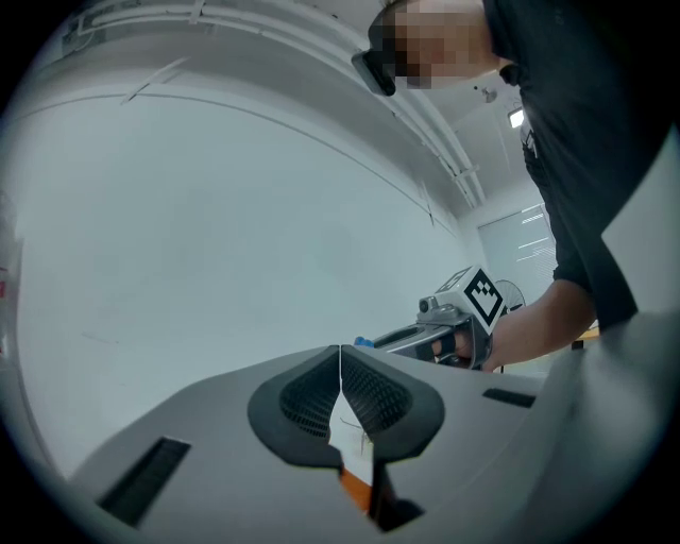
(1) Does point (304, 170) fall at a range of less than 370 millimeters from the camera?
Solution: No
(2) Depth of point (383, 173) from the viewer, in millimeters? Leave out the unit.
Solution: 1194
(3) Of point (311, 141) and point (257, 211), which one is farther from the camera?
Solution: point (311, 141)
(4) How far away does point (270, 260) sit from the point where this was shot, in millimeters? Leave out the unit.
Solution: 517
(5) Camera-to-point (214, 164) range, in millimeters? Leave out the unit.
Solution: 445
